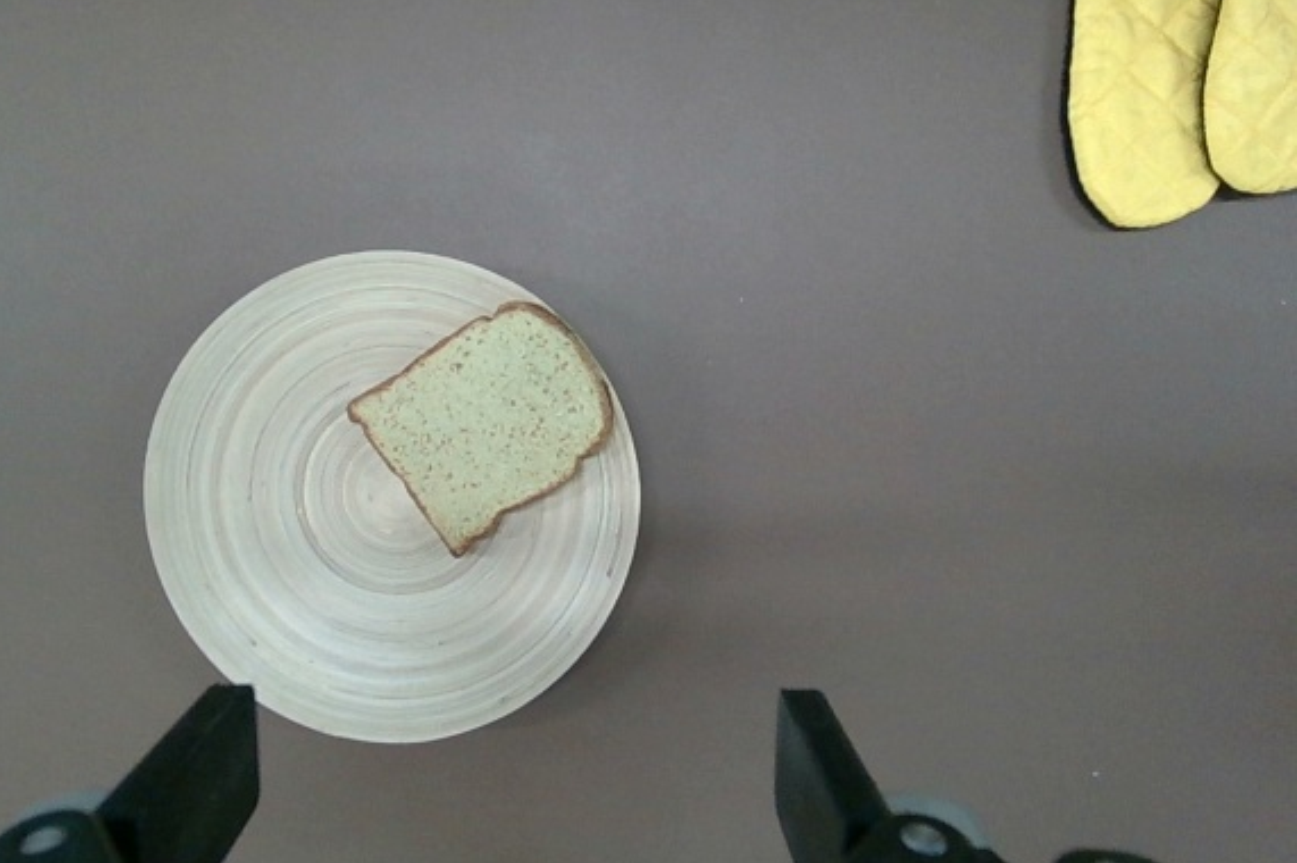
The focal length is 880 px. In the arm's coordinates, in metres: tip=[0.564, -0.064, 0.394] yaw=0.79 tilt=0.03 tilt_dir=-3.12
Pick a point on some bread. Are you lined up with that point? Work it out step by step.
Bread: at (484, 425)
Going straight down, the gripper lands at: (572, 439)
Offset right in the image ≈ -0.052 m
Offset up in the image ≈ 0.007 m
Image right, in the arm's axes = (cos(yaw), sin(yaw)) = (cos(0.79), sin(0.79)) = (0.704, 0.710)
Image up, in the arm's axes = (-sin(yaw), cos(yaw)) = (-0.710, 0.704)
Move = offset right * image right + offset up * image up = -0.052 * (0.704, 0.710) + 0.007 * (-0.710, 0.704) = (-0.042, -0.032) m
New position = tip + move = (0.564, -0.064) + (-0.042, -0.032) = (0.522, -0.096) m
Length of the move = sqrt((-0.042)^2 + (-0.032)^2) = 0.053 m
Lined up (within 0.02 m)? 0.053 >= 0.02, so no
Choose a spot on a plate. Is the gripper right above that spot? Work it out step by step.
Plate: at (275, 548)
Going straight down, the gripper lands at: (572, 439)
Offset right in the image ≈ -0.191 m
Offset up in the image ≈ -0.072 m
Image right, in the arm's axes = (cos(yaw), sin(yaw)) = (cos(0.79), sin(0.79)) = (0.704, 0.710)
Image up, in the arm's axes = (-sin(yaw), cos(yaw)) = (-0.710, 0.704)
Move = offset right * image right + offset up * image up = -0.191 * (0.704, 0.710) + (-0.072) * (-0.710, 0.704) = (-0.083, -0.186) m
New position = tip + move = (0.564, -0.064) + (-0.083, -0.186) = (0.481, -0.250) m
Length of the move = sqrt((-0.083)^2 + (-0.186)^2) = 0.204 m
Lined up (within 0.02 m)? 0.204 >= 0.02, so no
